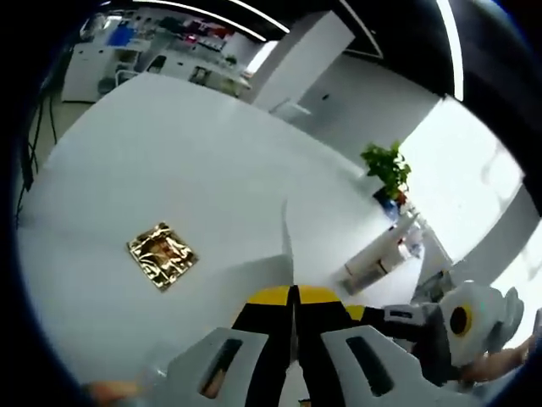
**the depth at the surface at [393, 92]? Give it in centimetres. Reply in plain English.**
Looking through the camera, the surface at [393, 92] is about 209.8 centimetres away.

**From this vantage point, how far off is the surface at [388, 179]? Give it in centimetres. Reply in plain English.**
Along the camera's viewing axis, the surface at [388, 179] is 91.5 centimetres out.

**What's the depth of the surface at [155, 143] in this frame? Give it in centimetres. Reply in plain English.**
The estimated depth of the surface at [155, 143] from the camera is 24.6 centimetres.

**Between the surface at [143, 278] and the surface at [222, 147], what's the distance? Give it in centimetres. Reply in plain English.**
The Euclidean distance from the surface at [143, 278] to the surface at [222, 147] measures 32.9 centimetres.

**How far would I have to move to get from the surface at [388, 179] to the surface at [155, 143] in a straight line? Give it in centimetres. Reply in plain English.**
A straight line from the surface at [388, 179] to the surface at [155, 143] would be 106.0 centimetres long.

